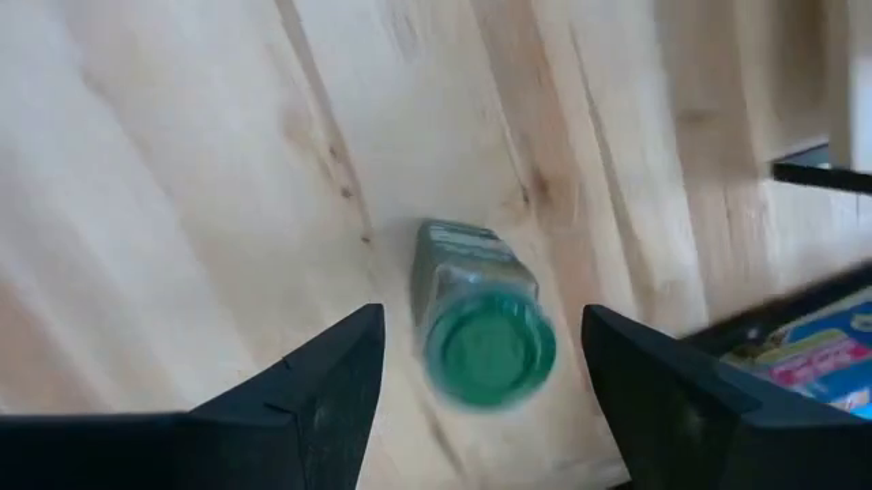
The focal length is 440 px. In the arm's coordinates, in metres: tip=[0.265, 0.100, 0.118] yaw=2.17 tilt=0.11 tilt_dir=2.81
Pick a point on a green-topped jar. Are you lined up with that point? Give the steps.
Green-topped jar: pixel (485, 334)
Where the gripper would land: (441, 209)
Gap right in the picture ≈ 0.005 m
Gap up in the picture ≈ -0.018 m
Picture right, in the arm's axes = (cos(yaw), sin(yaw)) = (cos(2.17), sin(2.17)) = (-0.564, 0.826)
Picture up, in the arm's axes = (-sin(yaw), cos(yaw)) = (-0.826, -0.564)
Move = gap right × picture right + gap up × picture up = 0.005 × (-0.564, 0.826) + (-0.018) × (-0.826, -0.564) = (0.012, 0.014) m
Target = tip + move = (0.265, 0.100) + (0.012, 0.014) = (0.277, 0.114) m
Length of the move = √(0.012² + 0.014²) = 0.018 m
Lined up (within 0.02 m)? 0.018 < 0.02, so yes
